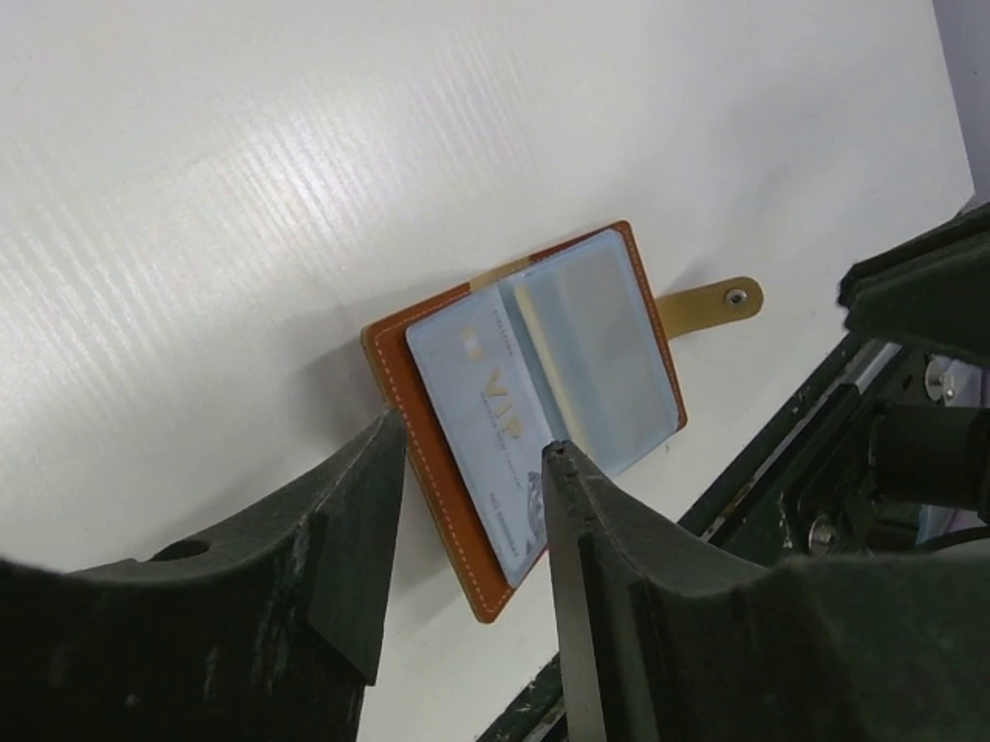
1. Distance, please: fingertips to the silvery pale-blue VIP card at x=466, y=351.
61 millimetres
